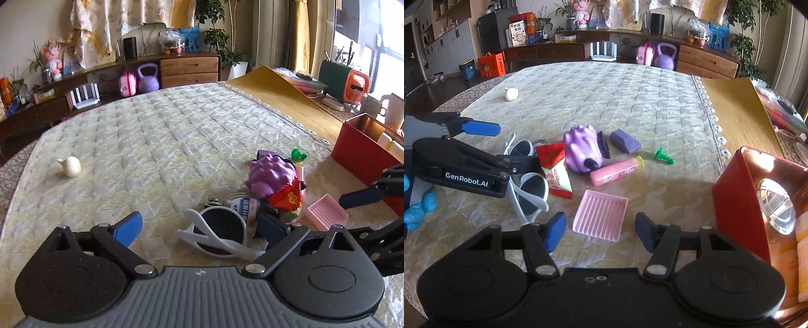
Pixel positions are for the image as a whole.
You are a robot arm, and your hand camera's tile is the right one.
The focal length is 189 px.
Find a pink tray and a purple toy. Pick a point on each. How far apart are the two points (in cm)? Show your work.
Pink tray: pixel (599, 218), depth: about 16.9 cm
Purple toy: pixel (581, 149), depth: about 18.1 cm
Gap across the image: about 6.7 cm
Depth gap = 18.1 - 16.9 = 1.2 cm
Total distance = sqrt(gap across the image^2 + depth gap^2) = sqrt(6.7^2 + 1.2^2) = 6.8 cm
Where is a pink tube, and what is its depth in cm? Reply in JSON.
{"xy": [615, 171], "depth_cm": 19.5}
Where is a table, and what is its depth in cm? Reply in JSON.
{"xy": [630, 106], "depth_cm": 31.3}
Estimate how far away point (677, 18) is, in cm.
119.7
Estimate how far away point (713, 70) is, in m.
1.137
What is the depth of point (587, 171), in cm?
19.0
